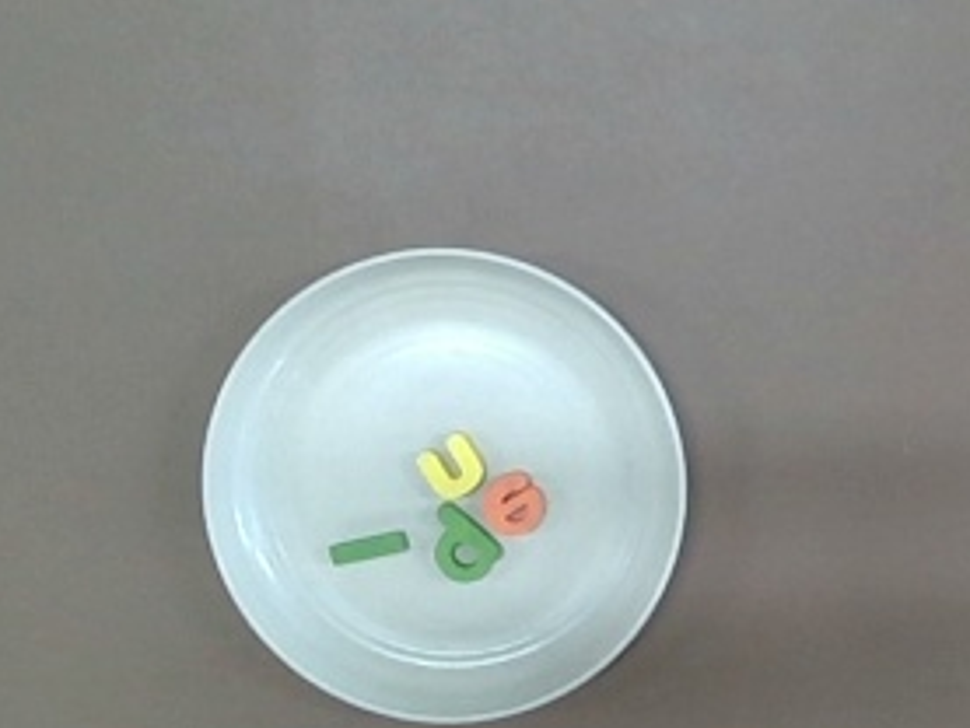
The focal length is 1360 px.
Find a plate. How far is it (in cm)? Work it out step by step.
Position in the image: (446, 484)
Opposite edges: (204, 484), (684, 484)
Apparent span = 684 - 204 = 480 px
Real span: about 19.8 cm
Depth = focal length * real span / apparent span = 1360 * 19.8 / 480 = 56.1 cm
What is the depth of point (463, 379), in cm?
57.2
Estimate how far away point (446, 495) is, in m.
0.572
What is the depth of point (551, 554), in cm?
58.0
